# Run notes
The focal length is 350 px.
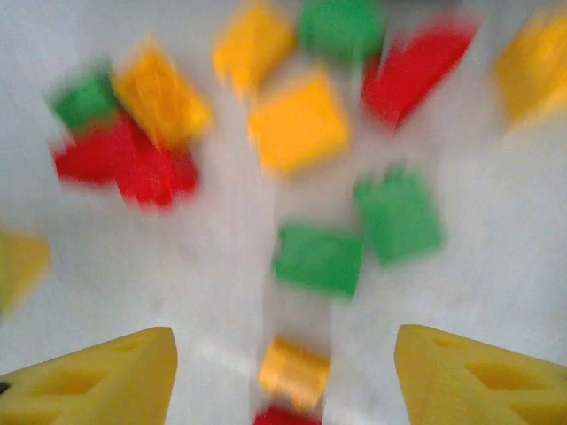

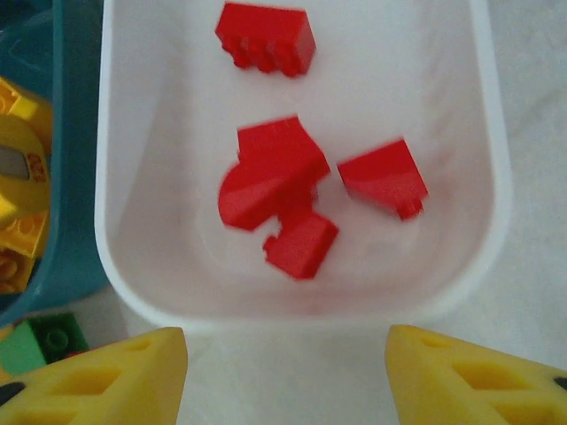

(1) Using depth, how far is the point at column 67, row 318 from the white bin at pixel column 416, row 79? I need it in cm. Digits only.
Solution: 25.5
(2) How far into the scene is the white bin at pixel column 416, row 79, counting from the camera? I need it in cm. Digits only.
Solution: 18.5
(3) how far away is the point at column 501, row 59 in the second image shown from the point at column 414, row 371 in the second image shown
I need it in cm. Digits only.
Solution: 17.7
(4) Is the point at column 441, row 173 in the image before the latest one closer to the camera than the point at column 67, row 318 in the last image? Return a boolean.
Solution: true
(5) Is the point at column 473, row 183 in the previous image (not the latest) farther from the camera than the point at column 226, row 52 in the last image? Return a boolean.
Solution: false
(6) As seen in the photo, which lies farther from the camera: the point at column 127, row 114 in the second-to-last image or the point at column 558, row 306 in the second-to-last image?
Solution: point at column 127, row 114 in the second-to-last image
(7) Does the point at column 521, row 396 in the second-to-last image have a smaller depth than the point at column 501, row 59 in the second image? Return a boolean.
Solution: true
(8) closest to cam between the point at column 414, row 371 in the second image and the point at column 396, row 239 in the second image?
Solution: point at column 414, row 371 in the second image
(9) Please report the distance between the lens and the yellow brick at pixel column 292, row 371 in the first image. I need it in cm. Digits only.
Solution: 16.5
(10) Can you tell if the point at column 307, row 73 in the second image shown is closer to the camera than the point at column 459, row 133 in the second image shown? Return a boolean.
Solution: false
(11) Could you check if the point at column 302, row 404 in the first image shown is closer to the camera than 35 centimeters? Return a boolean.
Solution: true
